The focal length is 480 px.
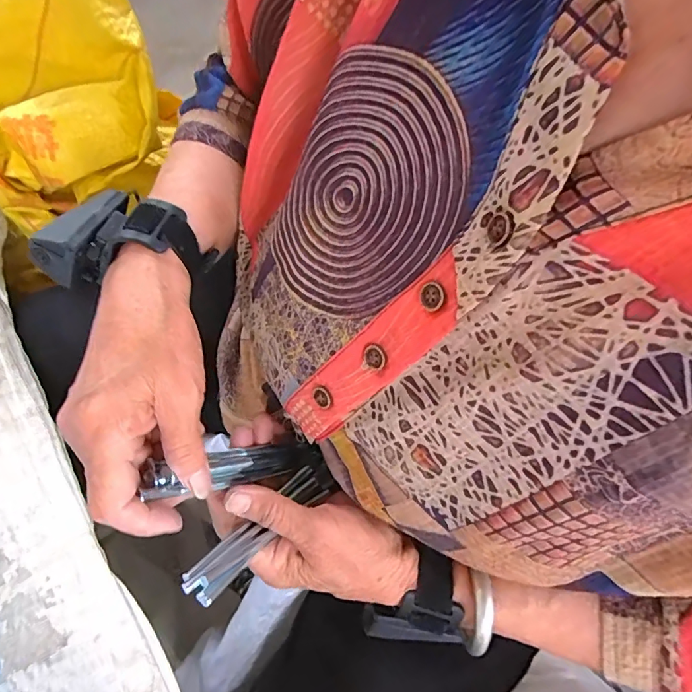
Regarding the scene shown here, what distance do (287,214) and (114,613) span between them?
314 millimetres

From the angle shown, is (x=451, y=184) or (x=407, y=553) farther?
(x=407, y=553)

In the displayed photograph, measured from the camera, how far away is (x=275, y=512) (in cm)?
28.0

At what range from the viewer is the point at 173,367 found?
231 millimetres

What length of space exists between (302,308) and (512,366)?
10.8cm

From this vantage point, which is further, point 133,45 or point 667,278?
point 133,45

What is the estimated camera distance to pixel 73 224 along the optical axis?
257mm

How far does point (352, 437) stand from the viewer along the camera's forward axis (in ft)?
0.855

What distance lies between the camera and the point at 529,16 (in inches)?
6.83

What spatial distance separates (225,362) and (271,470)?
0.423 ft

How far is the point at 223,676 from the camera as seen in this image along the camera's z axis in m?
0.464

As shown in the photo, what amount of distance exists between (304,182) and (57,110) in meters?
0.322

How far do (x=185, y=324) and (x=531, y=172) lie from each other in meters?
0.169

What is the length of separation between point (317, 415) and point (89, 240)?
0.543 ft

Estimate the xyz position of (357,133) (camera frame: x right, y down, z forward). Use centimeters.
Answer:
(0.3, -9.2, 21.1)

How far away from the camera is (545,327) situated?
0.653 feet

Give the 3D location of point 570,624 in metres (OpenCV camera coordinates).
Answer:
(0.121, 0.154, 0.275)

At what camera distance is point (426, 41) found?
0.189m

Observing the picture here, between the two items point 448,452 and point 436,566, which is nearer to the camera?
point 448,452

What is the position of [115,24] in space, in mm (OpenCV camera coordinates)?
(-195, -268, 384)

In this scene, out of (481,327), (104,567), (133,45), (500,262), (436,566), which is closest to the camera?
(500,262)

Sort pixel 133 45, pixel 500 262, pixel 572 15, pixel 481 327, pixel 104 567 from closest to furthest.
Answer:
pixel 572 15, pixel 500 262, pixel 481 327, pixel 104 567, pixel 133 45

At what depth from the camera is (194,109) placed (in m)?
0.315
